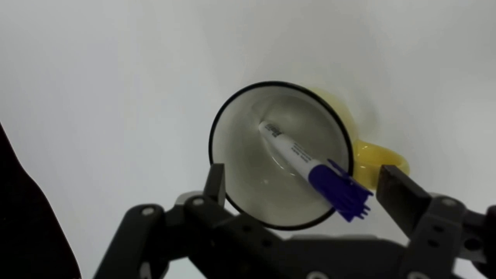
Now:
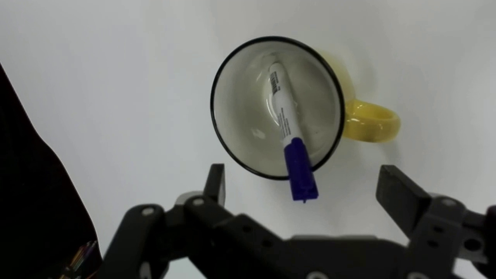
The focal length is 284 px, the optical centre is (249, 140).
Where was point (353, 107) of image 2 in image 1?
[357, 148]
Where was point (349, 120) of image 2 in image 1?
[356, 165]
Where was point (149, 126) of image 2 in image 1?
[141, 161]
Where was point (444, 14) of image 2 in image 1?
[446, 59]
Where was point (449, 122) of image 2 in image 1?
[456, 166]
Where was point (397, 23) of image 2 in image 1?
[399, 66]
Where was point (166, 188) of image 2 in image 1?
hidden
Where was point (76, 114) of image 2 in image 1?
[64, 148]
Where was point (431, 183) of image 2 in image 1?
hidden
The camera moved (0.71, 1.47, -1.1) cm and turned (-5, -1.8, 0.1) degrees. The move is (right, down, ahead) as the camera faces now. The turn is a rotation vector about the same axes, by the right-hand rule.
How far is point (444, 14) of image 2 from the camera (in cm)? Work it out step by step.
Same point in image 1: (446, 59)
Lens distortion: small
Without the rotation = (446, 59) rotated by (5, 1.8, -0.1) degrees = (466, 29)
Parallax in x = 466 - 444 = 22 px
Pixels from centre = 466 - 249 = 217 px
Depth = (focal length * move right - pixels from centre * move ahead) / parallax = (284 * 0.71 - 217 * (-1.1)) / 22 = (201.64 - (-238.7)) / 22 = 440.34 / 22 = 20.0 cm
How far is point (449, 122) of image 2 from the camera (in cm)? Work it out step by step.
Same point in image 1: (456, 166)
Lens distortion: small
Without the rotation = (456, 166) rotated by (5, 1.8, -0.1) degrees = (469, 141)
Parallax in x = 469 - 449 = 20 px
Pixels from centre = 469 - 249 = 220 px
Depth = (focal length * move right - pixels from centre * move ahead) / parallax = (284 * 0.71 - 220 * (-1.1)) / 20 = (201.64 - (-242)) / 20 = 443.64 / 20 = 22.2 cm
